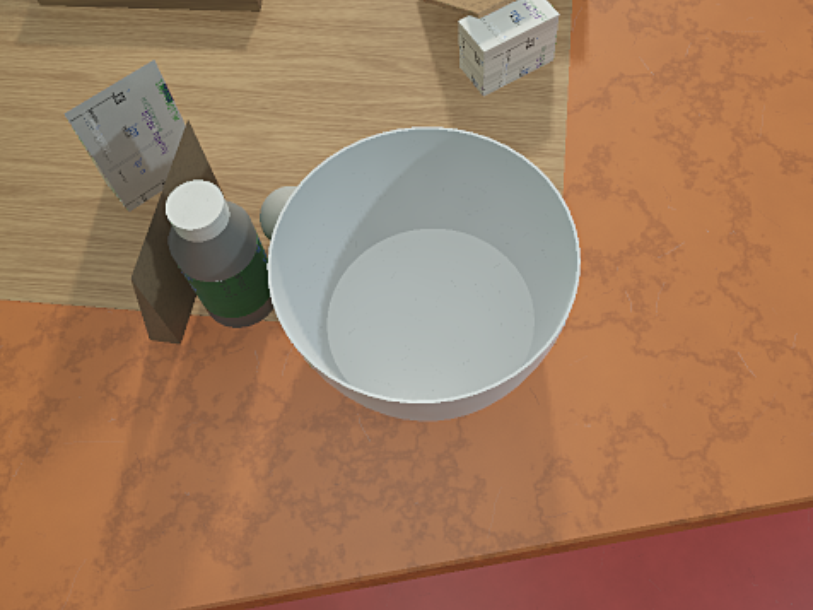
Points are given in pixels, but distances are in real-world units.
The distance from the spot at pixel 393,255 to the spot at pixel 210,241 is 13.1 cm.
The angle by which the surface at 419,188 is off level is 76°.
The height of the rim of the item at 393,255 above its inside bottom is 8.3 cm.
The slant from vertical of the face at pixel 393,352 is 90°.
